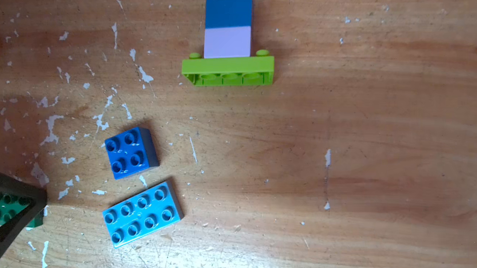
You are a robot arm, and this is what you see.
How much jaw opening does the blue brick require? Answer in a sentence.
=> I'd put it at 1.4 in.
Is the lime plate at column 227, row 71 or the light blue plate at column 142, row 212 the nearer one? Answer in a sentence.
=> It looks like the lime plate is nearer.
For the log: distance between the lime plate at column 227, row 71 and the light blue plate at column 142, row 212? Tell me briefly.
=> Roughly 4.9 in in a straight line.
